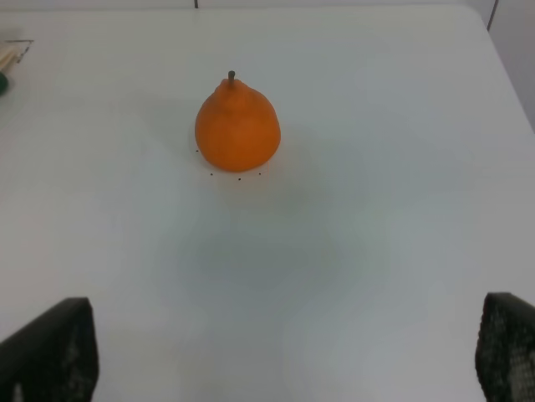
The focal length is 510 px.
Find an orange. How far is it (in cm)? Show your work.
Location: (236, 126)
Edge pixels: (204, 102), (270, 157)
Size in the image = sqrt((270 - 204)^2 + (157 - 102)^2) = 86 px
Actual size: about 8.0 cm
Distance from the camera = focal length * actual size / size in the image = 510 * 8.0 / 86 = 47.4 cm
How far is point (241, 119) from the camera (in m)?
0.448
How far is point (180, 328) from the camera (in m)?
0.382
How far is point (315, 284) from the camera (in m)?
0.409
